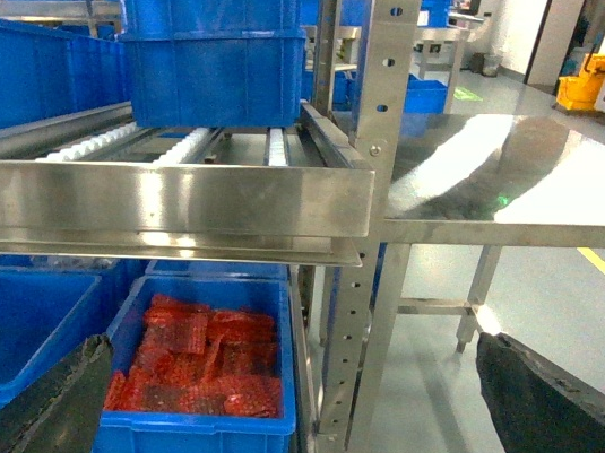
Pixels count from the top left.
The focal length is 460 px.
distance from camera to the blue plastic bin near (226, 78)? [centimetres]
About 84 centimetres from the camera.

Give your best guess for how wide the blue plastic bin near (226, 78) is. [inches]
About 6 inches, judging by the image.

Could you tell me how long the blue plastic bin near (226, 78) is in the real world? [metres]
My estimate is 0.31 metres.

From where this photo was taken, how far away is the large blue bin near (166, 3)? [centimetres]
The large blue bin near (166, 3) sits about 80 centimetres away.

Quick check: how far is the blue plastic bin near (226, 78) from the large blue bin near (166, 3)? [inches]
Somewhere around 6 inches.

